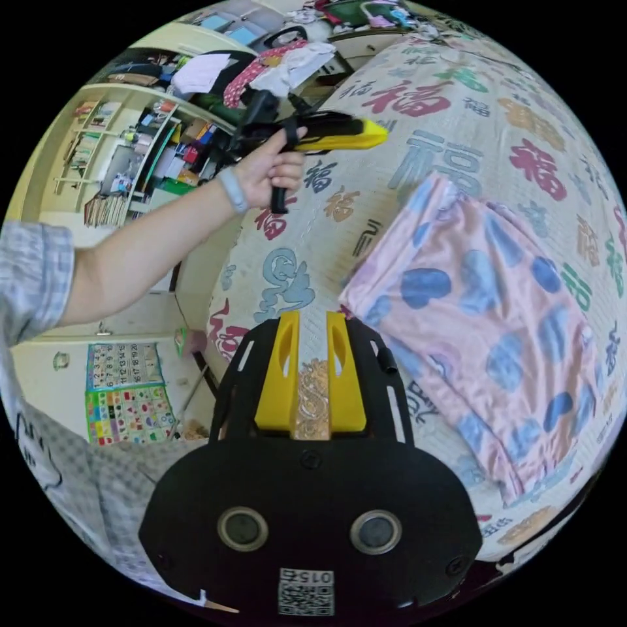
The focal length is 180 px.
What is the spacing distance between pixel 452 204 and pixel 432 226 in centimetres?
4.4

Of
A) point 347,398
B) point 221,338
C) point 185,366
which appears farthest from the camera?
point 185,366

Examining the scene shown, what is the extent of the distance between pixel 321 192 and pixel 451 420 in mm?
383

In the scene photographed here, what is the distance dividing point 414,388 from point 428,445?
0.084 m

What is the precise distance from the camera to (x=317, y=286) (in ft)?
0.898

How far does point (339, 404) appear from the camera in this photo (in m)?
0.066

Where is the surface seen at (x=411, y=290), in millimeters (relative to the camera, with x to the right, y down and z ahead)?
(113, -32, 199)

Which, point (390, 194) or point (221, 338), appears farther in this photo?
point (221, 338)

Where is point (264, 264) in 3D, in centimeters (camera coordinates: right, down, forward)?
(-9.9, -10.4, 33.9)

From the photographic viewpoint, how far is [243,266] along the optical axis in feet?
1.221

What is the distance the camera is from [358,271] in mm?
225

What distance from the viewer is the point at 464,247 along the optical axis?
160 millimetres

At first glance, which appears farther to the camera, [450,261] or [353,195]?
[353,195]

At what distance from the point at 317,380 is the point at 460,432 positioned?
21.3 centimetres

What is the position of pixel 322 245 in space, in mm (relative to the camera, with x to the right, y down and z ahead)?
(10, -112, 269)

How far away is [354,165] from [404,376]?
32.3 centimetres

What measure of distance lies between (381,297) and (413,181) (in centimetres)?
16.9

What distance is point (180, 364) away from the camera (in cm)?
127.1

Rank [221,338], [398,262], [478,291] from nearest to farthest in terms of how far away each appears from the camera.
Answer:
1. [478,291]
2. [398,262]
3. [221,338]

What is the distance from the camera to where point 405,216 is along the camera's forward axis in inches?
7.60

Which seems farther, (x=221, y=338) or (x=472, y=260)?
(x=221, y=338)

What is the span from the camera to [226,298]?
39.3cm

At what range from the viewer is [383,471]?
0.040 metres
